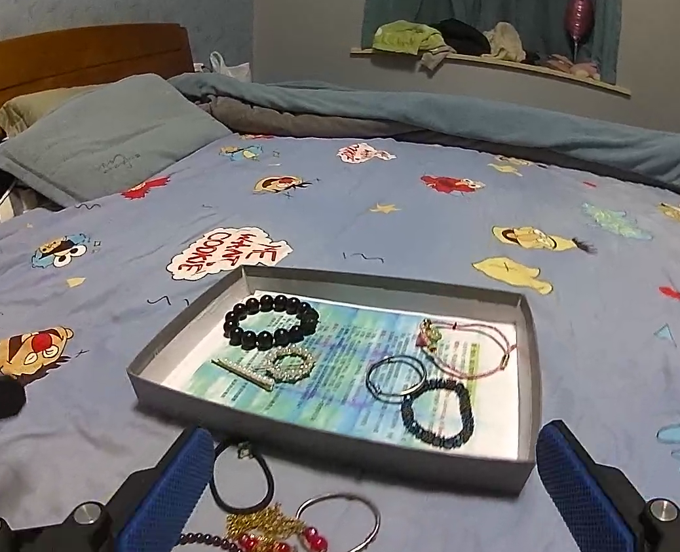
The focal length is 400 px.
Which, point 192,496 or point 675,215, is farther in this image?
point 675,215

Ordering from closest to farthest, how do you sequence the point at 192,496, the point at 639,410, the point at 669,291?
the point at 192,496
the point at 639,410
the point at 669,291

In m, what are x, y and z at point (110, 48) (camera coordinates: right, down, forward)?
(-0.908, -0.910, 1.208)

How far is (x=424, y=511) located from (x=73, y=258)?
594 millimetres

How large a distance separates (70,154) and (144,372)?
2.550 ft

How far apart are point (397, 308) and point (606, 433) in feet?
0.730

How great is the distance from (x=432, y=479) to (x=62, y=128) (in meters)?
1.105

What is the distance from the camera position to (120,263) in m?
0.509

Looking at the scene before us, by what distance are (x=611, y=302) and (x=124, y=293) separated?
0.573 metres

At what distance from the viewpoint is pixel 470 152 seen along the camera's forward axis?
1055 millimetres

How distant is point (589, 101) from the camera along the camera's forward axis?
1.791 meters

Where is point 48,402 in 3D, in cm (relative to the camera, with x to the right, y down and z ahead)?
(-26.3, 10.2, 27.6)

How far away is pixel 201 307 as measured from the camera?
1.227ft

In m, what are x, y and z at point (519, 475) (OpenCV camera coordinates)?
(0.100, 0.111, 0.189)

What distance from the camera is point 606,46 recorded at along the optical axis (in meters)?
1.614

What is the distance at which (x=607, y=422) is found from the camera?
0.786 ft

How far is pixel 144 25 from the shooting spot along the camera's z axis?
4.437 feet

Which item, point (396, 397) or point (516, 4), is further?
point (516, 4)

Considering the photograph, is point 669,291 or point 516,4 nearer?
point 669,291

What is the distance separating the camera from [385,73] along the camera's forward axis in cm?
213.1

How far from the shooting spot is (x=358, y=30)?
80.62 inches

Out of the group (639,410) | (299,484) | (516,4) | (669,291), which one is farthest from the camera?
(516,4)

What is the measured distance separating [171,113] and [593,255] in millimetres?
1204
